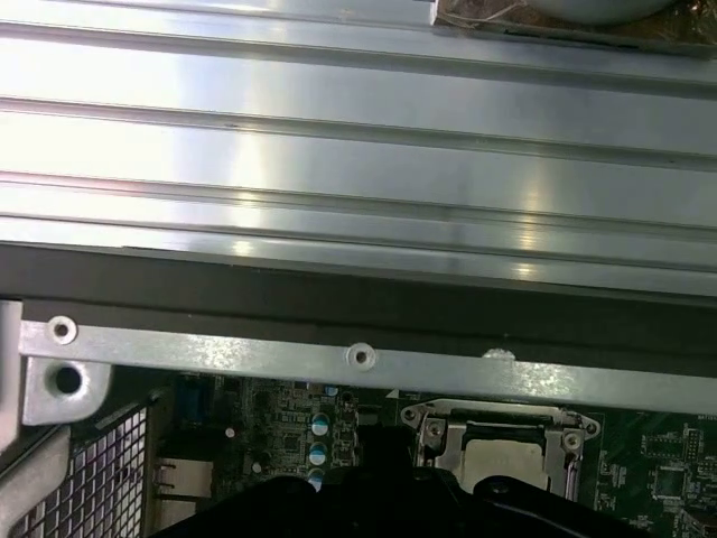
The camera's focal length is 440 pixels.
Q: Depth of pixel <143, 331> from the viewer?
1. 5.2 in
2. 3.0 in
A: 2. 3.0 in
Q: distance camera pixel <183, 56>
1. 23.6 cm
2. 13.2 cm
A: 1. 23.6 cm
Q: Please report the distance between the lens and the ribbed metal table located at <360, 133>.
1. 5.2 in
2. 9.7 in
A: 2. 9.7 in
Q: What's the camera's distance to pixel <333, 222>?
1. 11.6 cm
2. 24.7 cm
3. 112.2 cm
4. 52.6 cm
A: 2. 24.7 cm
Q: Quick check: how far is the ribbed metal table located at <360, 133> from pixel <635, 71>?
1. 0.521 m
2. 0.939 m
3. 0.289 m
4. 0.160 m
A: 4. 0.160 m
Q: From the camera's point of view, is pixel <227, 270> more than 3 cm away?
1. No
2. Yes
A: 2. Yes
